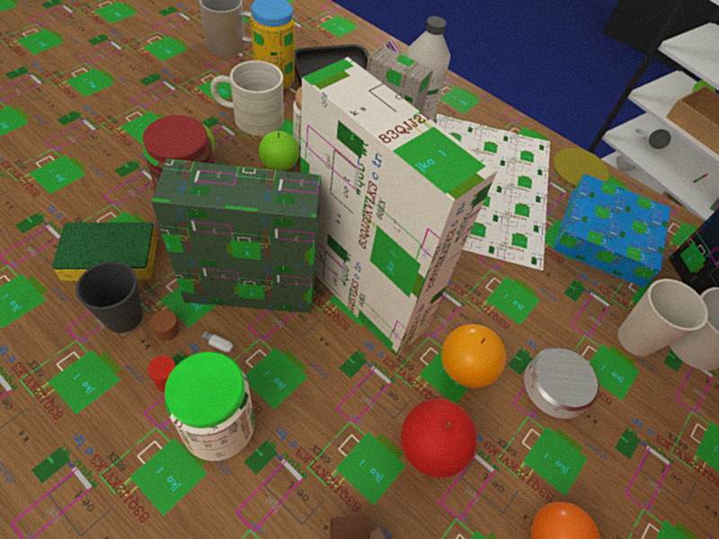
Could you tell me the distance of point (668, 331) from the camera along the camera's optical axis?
2.109 ft

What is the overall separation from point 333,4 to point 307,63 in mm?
226

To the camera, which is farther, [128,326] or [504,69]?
[504,69]

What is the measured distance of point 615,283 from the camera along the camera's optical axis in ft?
2.568

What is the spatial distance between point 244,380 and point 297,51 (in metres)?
0.709

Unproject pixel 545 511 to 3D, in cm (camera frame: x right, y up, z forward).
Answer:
(19.2, -25.1, 54.4)

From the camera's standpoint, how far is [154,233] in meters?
0.721

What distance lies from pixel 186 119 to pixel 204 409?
402 mm

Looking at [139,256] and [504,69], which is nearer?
[139,256]

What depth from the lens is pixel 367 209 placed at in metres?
0.541

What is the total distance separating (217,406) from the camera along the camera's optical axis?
1.621 feet

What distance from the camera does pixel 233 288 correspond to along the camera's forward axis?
2.151 ft

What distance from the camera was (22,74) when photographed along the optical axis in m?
0.906

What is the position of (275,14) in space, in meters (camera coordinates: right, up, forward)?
(-0.135, 0.409, 0.843)

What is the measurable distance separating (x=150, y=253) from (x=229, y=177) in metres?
0.216

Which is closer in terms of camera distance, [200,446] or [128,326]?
[200,446]

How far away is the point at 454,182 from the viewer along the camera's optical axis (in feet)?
1.454
